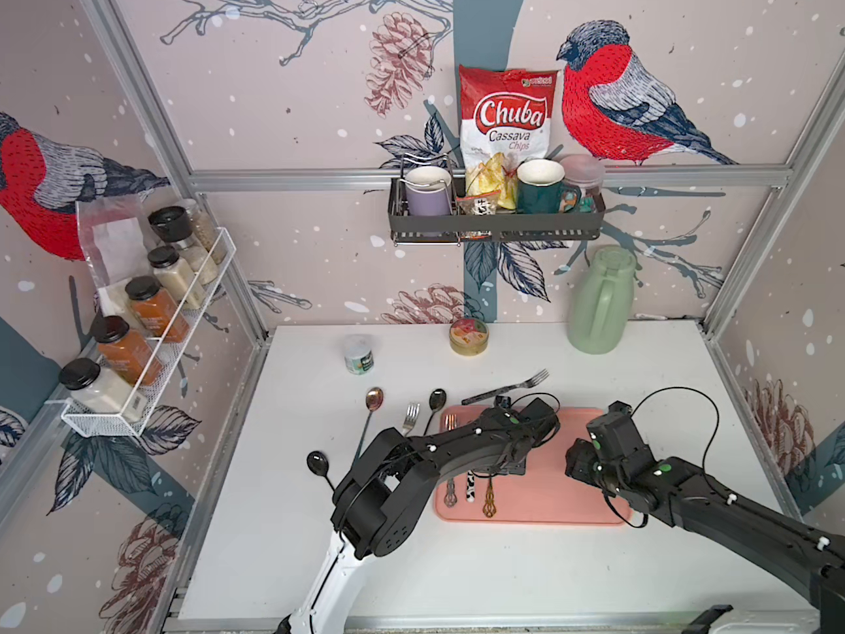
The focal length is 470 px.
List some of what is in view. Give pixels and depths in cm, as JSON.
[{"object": "beige spice jar", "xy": [171, 274], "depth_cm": 77.0}, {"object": "white spice jar front", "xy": [92, 387], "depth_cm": 60.9}, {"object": "green plastic jug", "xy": [598, 315], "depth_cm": 103.1}, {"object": "red-orange spice jar", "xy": [157, 312], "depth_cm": 72.2}, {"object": "large black-lid spice jar", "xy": [172, 223], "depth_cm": 79.6}, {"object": "small white jar", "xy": [357, 350], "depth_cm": 111.1}]
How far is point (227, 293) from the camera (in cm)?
113.6
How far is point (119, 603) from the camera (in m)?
0.774
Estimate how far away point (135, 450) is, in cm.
81.7
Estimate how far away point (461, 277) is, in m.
1.192
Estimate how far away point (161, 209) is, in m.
0.816
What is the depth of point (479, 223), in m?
0.867
